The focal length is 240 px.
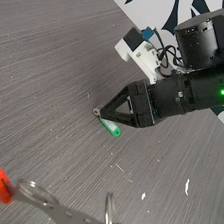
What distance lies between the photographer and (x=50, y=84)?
406mm

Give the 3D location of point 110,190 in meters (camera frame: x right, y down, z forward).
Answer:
(-0.003, 0.113, 0.363)

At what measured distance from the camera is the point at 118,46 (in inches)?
14.79

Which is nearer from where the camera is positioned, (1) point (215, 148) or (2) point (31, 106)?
(2) point (31, 106)

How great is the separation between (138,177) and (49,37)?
30.7 centimetres

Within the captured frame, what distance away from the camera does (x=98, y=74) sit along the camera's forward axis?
1.617 feet

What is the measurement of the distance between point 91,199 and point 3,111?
0.569 ft

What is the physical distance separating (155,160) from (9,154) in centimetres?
26.0

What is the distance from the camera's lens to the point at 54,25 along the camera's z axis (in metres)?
0.498

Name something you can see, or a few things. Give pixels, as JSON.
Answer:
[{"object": "key ring", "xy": [39, 193]}]

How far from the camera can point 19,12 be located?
0.460 meters

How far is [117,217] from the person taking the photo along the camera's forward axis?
346mm

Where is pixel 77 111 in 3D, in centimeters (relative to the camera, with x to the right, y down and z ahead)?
(-6.1, -0.1, 40.7)

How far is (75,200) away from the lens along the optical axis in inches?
12.76

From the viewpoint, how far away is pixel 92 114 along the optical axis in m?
0.424

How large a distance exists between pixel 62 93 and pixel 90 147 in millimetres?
103

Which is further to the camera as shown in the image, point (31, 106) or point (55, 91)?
point (55, 91)

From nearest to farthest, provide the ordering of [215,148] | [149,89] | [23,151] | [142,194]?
[23,151], [149,89], [142,194], [215,148]
